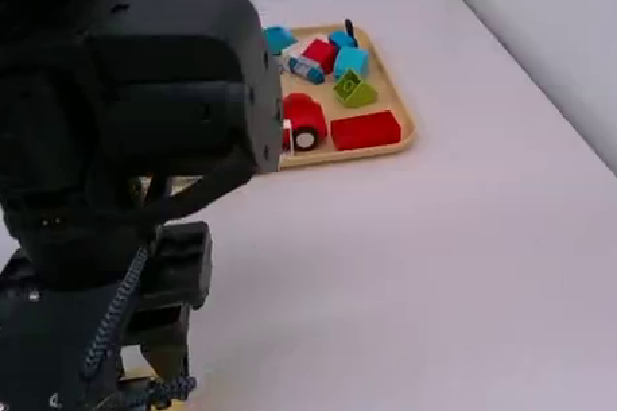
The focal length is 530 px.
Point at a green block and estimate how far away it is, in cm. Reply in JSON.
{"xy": [353, 90], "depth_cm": 56.9}
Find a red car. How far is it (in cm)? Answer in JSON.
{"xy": [302, 108], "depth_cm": 52.6}
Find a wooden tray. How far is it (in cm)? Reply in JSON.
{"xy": [392, 101], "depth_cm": 59.2}
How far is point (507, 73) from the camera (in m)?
0.655
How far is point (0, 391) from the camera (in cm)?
20.1
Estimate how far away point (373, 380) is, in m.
0.361
